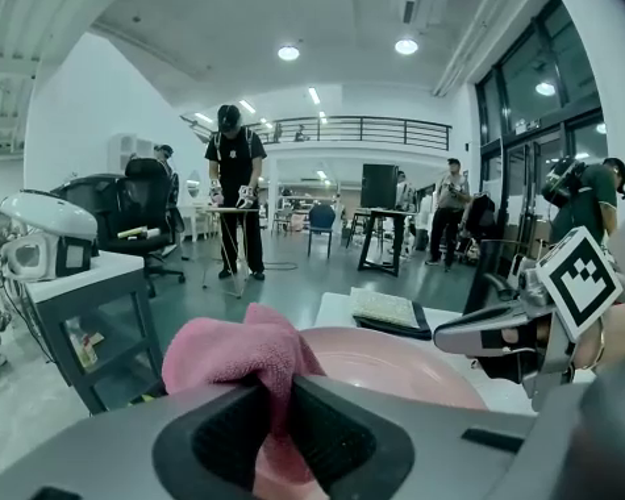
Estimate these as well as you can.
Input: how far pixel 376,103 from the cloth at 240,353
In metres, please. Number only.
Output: 7.11
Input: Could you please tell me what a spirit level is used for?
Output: A spirit level is used to check whether a surface is perfectly horizontal or vertical.
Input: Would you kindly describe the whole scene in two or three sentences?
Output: This is a spacious indoor hall with white walls, ceiling lights, a railed upper level and tall dark-framed windows on the right. Several people stand around the room, including one in dark clothes and a cap at a small table. In the foreground there are gripper jaws, a pink dish and another handheld device bearing a black-and-white square marker.
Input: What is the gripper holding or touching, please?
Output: A pink cloth
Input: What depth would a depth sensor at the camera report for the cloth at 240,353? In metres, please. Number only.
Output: 0.08
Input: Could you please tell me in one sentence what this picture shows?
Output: A gripper works at a table in the foreground of a large, bright indoor space where several people are standing.
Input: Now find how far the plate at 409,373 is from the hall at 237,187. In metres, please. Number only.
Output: 1.74
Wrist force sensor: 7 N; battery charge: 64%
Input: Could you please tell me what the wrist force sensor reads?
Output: The wrist force sensor reads 7 N.
